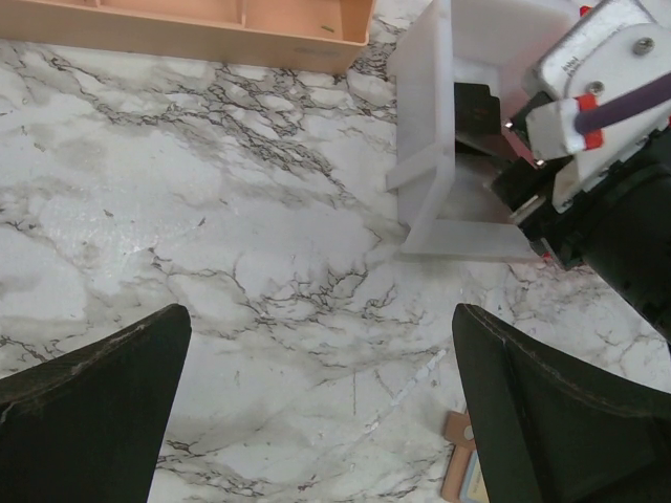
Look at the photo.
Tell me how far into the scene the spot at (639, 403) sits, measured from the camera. about 6.7 centimeters
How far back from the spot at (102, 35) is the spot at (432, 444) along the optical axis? about 6.0 centimeters
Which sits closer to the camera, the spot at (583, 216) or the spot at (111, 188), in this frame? the spot at (583, 216)
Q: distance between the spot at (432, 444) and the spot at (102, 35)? about 35.2 centimeters
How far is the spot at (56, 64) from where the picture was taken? about 28.0 centimeters
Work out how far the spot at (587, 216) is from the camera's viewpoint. about 21.5 centimeters
